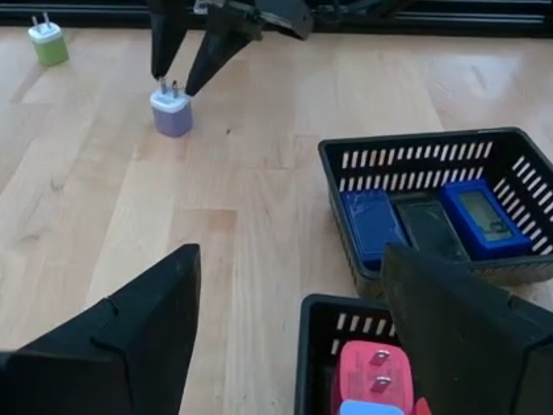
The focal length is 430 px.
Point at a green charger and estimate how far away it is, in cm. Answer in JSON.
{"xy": [46, 40], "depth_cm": 44.6}
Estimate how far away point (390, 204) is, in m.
0.309
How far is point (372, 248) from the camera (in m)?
0.279
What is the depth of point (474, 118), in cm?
40.4
